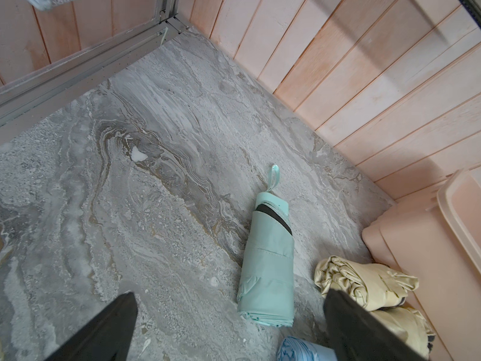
My fingers vs the mint umbrella near column 269, row 265: how far apart, left to right? (in inches) No need to be exact.
=> Right by 2 in.
what depth is the mint umbrella near column 269, row 265 at
(in inches) No need to be exact.
=> Approximately 10 in.
